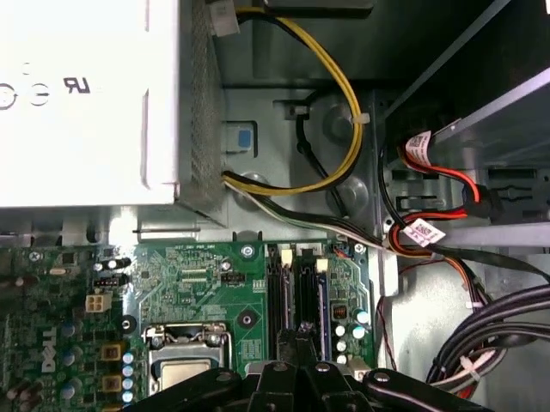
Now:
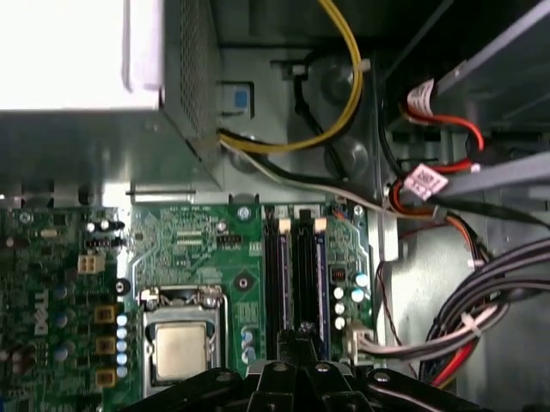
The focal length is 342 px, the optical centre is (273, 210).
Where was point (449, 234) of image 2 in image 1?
[447, 270]
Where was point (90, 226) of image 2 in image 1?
[98, 265]
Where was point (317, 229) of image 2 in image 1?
[319, 269]
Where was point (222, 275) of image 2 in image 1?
[226, 312]
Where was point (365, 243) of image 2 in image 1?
[366, 279]
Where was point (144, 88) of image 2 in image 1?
[161, 185]
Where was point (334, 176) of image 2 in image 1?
[335, 213]
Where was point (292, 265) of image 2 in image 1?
[294, 302]
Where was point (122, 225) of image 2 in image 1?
[129, 262]
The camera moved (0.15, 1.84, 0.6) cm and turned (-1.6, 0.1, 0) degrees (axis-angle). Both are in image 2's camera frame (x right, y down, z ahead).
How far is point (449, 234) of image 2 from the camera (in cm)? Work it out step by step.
Same point in image 1: (447, 270)
Lens distortion: small
Corrected for the turn = (447, 270) rotated by (1.6, -0.1, 0) degrees = (445, 260)
Parallax in y = 260 - 234 = 26 px
Pixels from centre = 260 - 210 = 50 px
Depth = (focal length * move down - pixels from centre * move ahead) / parallax = (342 * 1.84 - 50 * 0.6) / 26 = (629.28 - 30) / 26 = 599.28 / 26 = 23.0 cm
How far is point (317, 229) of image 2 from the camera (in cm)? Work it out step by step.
Same point in image 1: (319, 269)
Lens distortion: small
Corrected for the turn = (319, 269) rotated by (1.6, -0.1, 0) degrees = (318, 259)
Parallax in y = 259 - 229 = 30 px
Pixels from centre = 259 - 210 = 49 px
Depth = (focal length * move down - pixels from centre * move ahead) / parallax = (342 * 1.84 - 49 * 0.6) / 30 = (629.28 - 29.4) / 30 = 599.88 / 30 = 20.0 cm
